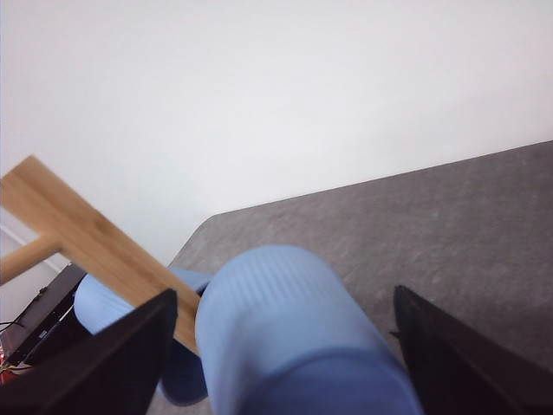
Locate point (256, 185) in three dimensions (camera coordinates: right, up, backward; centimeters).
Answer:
(-4.2, 4.5, -81.2)

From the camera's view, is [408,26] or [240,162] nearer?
[408,26]

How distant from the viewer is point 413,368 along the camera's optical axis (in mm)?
109

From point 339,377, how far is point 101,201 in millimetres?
1283

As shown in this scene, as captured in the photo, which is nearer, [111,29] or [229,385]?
[229,385]

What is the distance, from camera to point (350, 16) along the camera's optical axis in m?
0.471

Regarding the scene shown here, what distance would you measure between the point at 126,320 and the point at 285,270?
5.4 centimetres

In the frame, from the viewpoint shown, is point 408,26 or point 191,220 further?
point 191,220

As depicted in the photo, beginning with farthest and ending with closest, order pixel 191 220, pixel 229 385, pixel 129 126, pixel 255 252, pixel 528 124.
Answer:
1. pixel 191 220
2. pixel 129 126
3. pixel 528 124
4. pixel 255 252
5. pixel 229 385

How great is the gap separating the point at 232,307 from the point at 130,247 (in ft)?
0.284

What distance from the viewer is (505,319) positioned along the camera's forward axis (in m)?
0.344

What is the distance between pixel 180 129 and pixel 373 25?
450mm

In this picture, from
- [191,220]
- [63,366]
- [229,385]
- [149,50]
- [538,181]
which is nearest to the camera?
[63,366]

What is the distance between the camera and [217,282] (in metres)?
0.150

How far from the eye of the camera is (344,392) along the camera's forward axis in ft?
0.309

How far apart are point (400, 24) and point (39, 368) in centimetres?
48.4

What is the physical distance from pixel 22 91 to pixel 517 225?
1.075m

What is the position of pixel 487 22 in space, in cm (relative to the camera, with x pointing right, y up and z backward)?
(22.1, 19.4, -40.8)

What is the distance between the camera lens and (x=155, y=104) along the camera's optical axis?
2.530 ft

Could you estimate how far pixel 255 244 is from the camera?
29.54 inches

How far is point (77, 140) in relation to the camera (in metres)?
1.021

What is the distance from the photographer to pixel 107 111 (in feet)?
2.832

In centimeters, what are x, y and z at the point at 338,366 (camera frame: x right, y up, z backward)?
(1.5, -3.8, -9.5)
